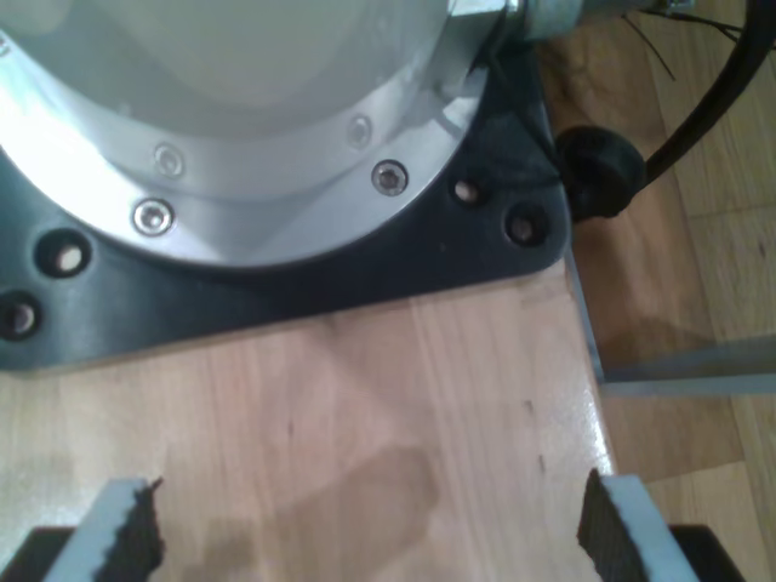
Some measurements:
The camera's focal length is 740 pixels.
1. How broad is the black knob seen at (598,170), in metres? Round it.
0.02 metres
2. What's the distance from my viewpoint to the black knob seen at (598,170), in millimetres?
189 millimetres
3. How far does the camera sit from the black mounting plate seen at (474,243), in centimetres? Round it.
19 centimetres
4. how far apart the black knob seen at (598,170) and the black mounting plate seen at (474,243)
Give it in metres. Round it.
0.04 metres
